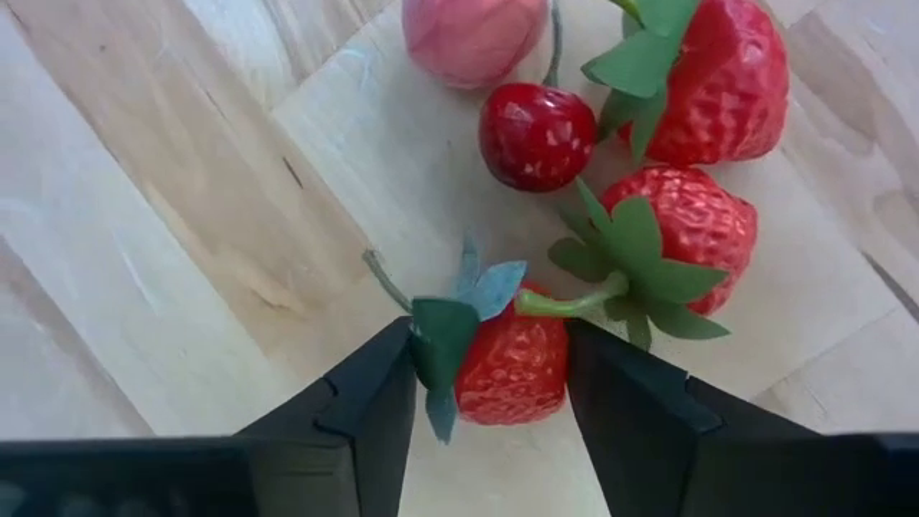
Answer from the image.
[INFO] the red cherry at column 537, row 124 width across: 24 mm.
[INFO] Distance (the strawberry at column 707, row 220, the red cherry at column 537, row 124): 37 mm.
